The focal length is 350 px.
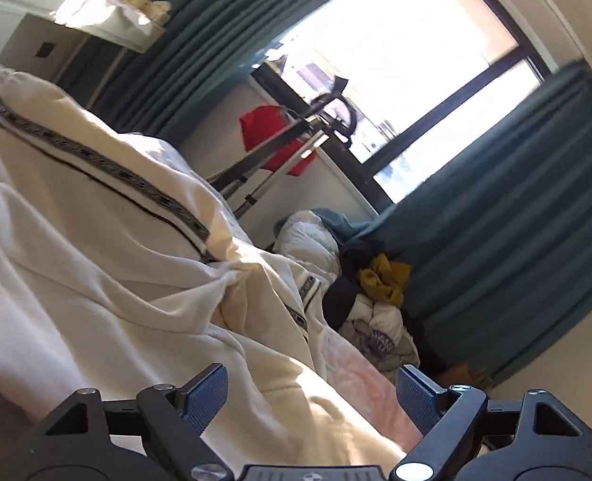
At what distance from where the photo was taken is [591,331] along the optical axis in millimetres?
1621

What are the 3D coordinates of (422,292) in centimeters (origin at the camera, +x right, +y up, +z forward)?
(68.0, -27.2, 179.8)

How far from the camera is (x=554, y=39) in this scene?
4.506 ft

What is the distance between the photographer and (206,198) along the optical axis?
42.4 centimetres

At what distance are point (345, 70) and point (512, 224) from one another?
3.997ft

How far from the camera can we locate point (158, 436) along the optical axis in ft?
0.225

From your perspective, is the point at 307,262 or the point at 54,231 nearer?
the point at 54,231

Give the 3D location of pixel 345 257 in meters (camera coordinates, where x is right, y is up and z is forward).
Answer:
(0.206, -0.071, 1.446)

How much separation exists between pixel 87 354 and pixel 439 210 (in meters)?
1.664

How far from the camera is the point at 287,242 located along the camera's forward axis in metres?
1.291

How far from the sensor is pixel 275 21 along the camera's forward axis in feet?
4.761

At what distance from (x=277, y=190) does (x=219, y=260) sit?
1.323 m

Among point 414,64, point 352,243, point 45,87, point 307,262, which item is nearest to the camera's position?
point 45,87

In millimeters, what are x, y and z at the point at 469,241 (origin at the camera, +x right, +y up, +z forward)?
(909, 14, 1700)

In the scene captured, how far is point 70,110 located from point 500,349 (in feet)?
7.725

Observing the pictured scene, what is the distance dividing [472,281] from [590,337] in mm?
981

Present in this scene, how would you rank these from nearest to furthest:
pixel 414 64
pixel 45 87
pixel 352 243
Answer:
pixel 45 87
pixel 352 243
pixel 414 64

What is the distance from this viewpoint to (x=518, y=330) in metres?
1.841

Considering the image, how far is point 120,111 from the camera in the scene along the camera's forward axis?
5.309 ft

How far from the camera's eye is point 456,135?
5.764 ft

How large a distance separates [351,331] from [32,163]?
1171mm

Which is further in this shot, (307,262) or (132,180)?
(307,262)
